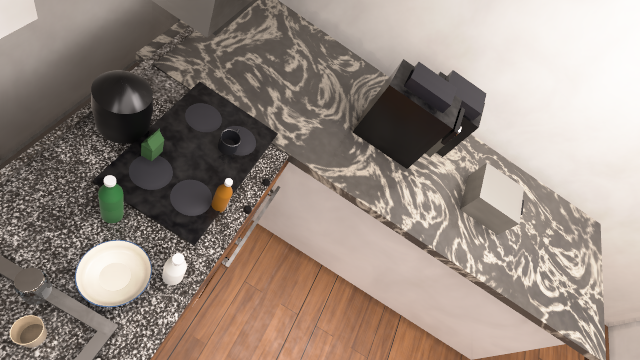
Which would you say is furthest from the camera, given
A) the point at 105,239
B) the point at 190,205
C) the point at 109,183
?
the point at 190,205

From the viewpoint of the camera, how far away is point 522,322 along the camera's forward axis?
84.65 inches

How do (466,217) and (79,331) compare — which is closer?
(79,331)

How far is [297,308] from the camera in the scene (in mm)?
2463

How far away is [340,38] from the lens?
2543 mm

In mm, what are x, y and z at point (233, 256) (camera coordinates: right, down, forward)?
(-378, 334, 1733)

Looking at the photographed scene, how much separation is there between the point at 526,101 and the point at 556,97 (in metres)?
0.15

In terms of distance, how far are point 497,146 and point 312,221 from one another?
1349mm

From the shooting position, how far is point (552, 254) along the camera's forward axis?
221.5cm

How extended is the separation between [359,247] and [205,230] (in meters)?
1.04

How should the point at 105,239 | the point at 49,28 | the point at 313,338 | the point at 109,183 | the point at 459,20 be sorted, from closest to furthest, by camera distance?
the point at 109,183
the point at 105,239
the point at 49,28
the point at 459,20
the point at 313,338

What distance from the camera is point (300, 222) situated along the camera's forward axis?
2355 millimetres

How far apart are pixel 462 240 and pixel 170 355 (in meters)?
1.62

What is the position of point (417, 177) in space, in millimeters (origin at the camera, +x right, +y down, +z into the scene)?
(513, -13, 2090)

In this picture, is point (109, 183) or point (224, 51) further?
point (224, 51)

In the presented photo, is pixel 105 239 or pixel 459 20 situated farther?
pixel 459 20

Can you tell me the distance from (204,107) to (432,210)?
121.1 centimetres

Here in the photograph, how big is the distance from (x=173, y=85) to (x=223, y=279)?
118.0 cm

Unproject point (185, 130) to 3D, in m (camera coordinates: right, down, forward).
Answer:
(-0.566, -0.208, 1.672)

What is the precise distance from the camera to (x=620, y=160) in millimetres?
2357

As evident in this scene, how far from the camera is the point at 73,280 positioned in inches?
49.99

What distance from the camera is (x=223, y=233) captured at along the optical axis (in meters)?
1.54

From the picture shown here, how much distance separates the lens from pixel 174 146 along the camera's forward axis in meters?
1.62
